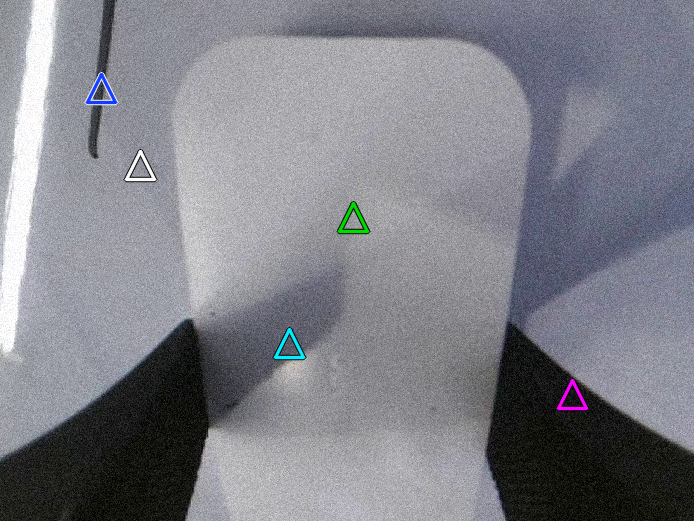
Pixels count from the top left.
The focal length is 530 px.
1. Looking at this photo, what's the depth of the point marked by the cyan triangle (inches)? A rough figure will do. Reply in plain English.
The z-distance from the camera to the point marked by the cyan triangle is 4 inches.
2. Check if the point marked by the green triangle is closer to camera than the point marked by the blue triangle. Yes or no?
Yes.
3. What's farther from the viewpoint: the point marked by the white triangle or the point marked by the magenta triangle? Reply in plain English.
Comparing the point marked by the white triangle with the point marked by the magenta triangle, the object at greater depth is the point marked by the white triangle.
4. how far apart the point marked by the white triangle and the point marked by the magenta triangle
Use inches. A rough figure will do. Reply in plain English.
The 3D distance between the point marked by the white triangle and the point marked by the magenta triangle comes to 4 inches.
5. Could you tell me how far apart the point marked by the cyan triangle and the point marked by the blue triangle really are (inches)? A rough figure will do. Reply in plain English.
The estimated distance from the point marked by the blue triangle to the point marked by the cyan triangle is 3 inches.
